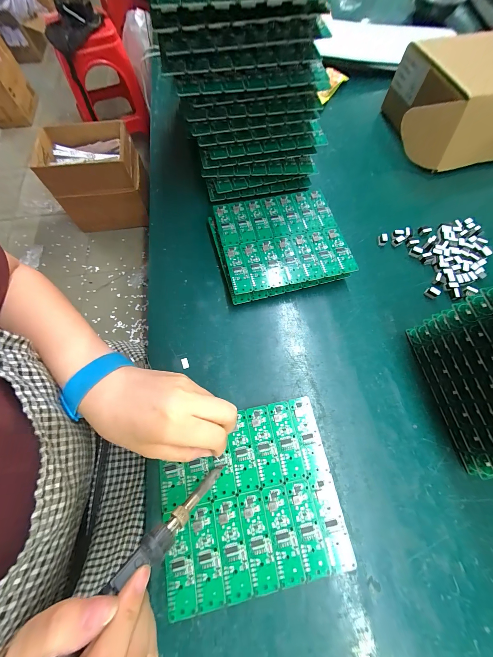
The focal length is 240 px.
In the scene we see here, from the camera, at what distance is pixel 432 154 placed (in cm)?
36.8

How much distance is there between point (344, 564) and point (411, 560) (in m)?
0.063

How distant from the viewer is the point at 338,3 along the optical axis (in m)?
0.607

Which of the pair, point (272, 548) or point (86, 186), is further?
point (86, 186)

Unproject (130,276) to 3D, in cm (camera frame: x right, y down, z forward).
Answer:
(-52.2, -23.4, 110.1)

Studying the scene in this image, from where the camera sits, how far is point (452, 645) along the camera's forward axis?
0.190 m

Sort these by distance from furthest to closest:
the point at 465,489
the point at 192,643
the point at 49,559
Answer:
the point at 465,489
the point at 192,643
the point at 49,559

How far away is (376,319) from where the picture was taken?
0.292 metres

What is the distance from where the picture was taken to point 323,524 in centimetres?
20.8

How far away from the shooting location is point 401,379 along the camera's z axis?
26.4 centimetres

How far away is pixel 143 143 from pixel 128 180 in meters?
0.464

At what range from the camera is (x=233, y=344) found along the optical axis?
0.911ft

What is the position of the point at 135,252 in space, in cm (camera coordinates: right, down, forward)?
(-52.9, -36.0, 115.9)

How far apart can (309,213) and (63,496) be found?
1.212 ft

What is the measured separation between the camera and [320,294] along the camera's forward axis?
30.2 centimetres

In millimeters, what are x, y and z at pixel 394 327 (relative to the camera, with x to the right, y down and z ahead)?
(176, -1, 289)

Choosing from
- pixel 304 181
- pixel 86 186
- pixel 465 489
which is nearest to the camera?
pixel 465 489

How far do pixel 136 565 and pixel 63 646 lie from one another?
39 mm

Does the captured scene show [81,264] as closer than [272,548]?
No

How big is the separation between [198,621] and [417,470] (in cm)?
22.8

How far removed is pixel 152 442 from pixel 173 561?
10.4 centimetres

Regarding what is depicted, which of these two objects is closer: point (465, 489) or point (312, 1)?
point (312, 1)

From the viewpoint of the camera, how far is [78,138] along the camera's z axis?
3.396 feet
